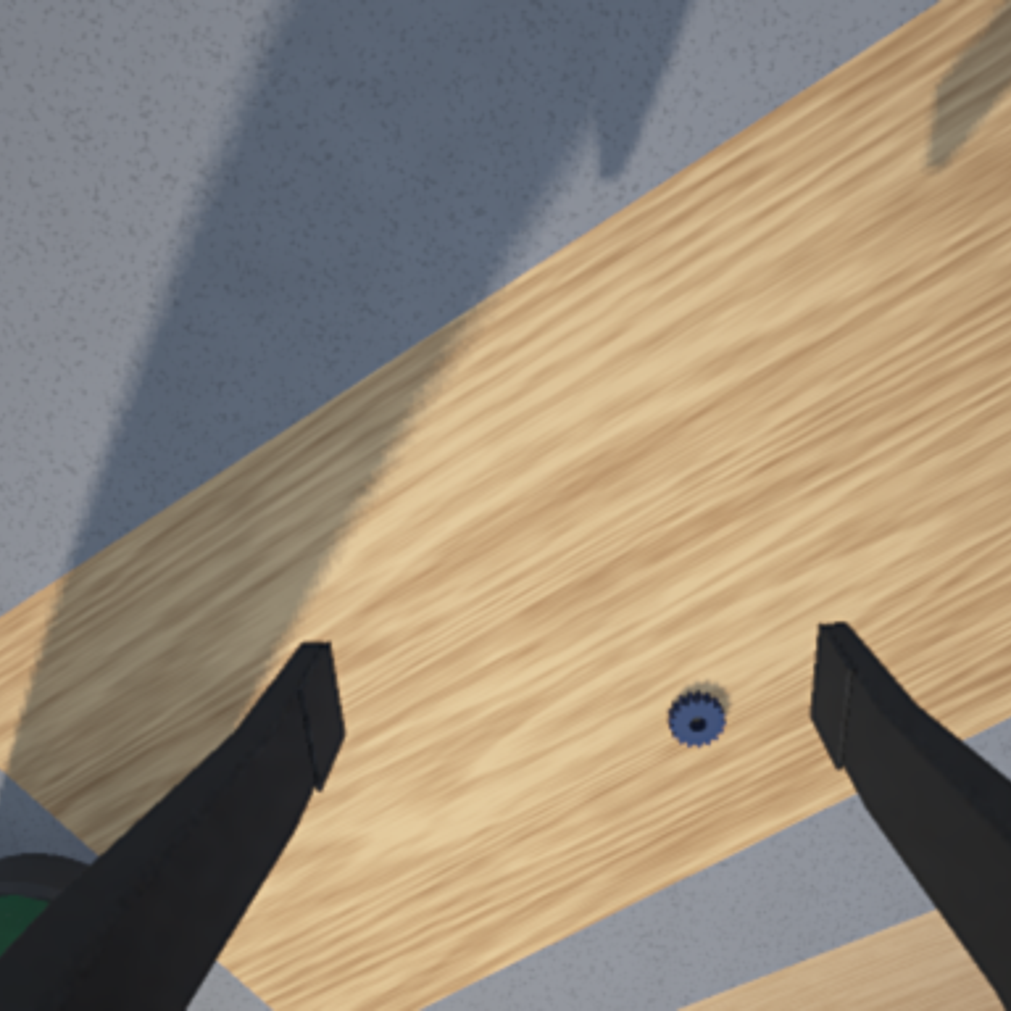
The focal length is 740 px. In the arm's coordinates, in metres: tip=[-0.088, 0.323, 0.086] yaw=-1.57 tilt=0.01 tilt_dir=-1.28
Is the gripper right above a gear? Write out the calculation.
Gear: at (693, 709)
Spot straight below the gripper: (565, 464)
Error right in the image ≈ 0.055 m
Error up in the image ≈ -0.119 m
Image right, in the arm's axes = (cos(yaw), sin(yaw)) = (cos(-1.57), sin(-1.57)) = (0.001, -1.000)
Image up, in the arm's axes = (-sin(yaw), cos(yaw)) = (1.000, 0.001)
Move = error right * image right + error up * image up = 0.055 * (0.001, -1.000) + (-0.119) * (1.000, 0.001) = (-0.119, -0.055) m
New position = tip + move = (-0.088, 0.323) + (-0.119, -0.055) = (-0.207, 0.268) m
Length of the move = sqrt((-0.119)^2 + (-0.055)^2) = 0.131 m
Lined up (within 0.02 m)? 0.131 >= 0.02, so no
